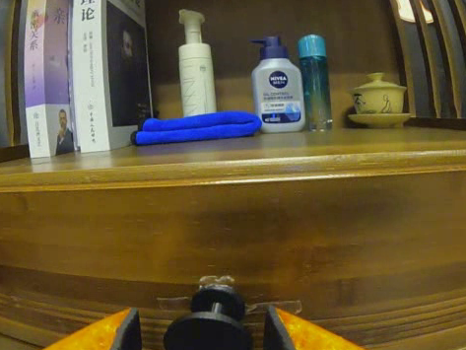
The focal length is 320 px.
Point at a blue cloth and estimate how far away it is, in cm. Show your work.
Pixel: (198, 127)
Opposite edges: (136, 132), (260, 122)
Size in pixels = sqrt((260 - 136)^2 + (132 - 122)^2) = 124 px
Actual size: about 13.6 cm
Depth = focal length * actual size / size in pixels = 320 * 13.6 / 124 = 35.1 cm
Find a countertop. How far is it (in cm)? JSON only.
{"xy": [259, 159], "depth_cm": 16.1}
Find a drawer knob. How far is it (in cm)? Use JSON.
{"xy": [209, 341], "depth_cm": 12.4}
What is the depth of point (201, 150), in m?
0.236
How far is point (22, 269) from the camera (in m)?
0.191
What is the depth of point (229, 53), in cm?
47.5
